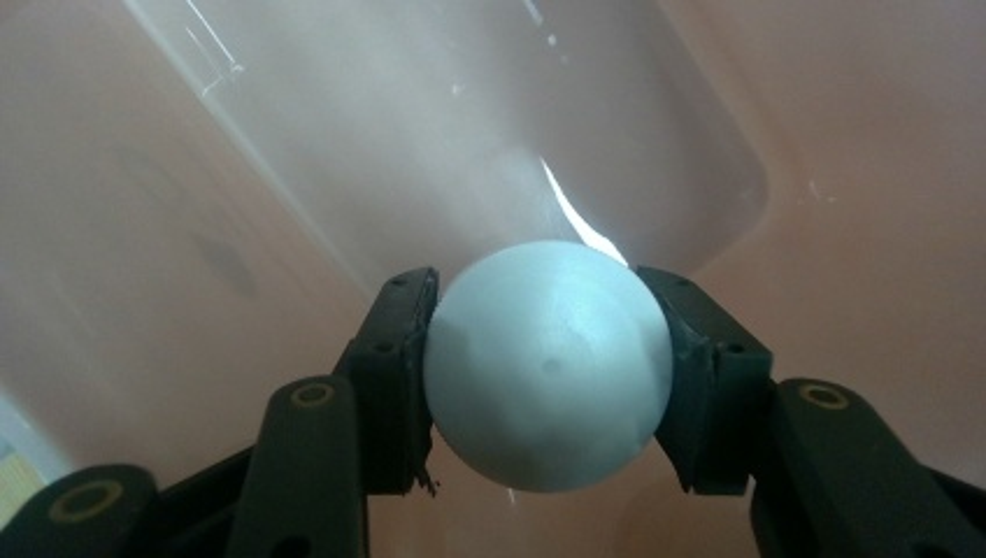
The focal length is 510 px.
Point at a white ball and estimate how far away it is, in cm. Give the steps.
Location: (549, 345)
Edge pixels: (547, 242), (547, 489)
Apparent size = 489 - 242 = 247 px
True size ≈ 4.1 cm
Depth = focal length × true size / apparent size = 510 × 4.1 / 247 = 8.5 cm
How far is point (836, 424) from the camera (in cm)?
6.1
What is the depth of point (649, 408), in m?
0.082
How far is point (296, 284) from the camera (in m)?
0.181
